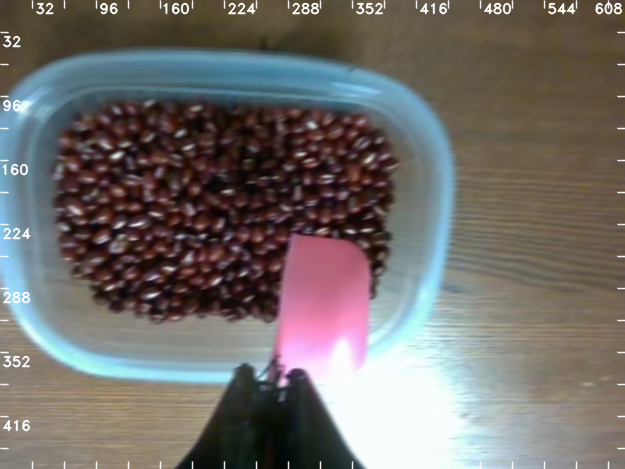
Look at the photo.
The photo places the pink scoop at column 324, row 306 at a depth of one hundred seven millimetres.
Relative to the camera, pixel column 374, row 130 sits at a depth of one hundred seventy-one millimetres.
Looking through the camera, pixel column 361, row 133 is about one hundred seventy-two millimetres away.
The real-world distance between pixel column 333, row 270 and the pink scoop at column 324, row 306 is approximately ten millimetres.
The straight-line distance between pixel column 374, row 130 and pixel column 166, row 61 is eighty-three millimetres.
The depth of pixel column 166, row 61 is one hundred thirty millimetres.
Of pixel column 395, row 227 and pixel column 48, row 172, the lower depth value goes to pixel column 48, row 172.
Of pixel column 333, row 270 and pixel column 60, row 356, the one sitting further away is pixel column 60, row 356.
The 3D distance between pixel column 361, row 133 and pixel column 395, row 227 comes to forty-two millimetres.
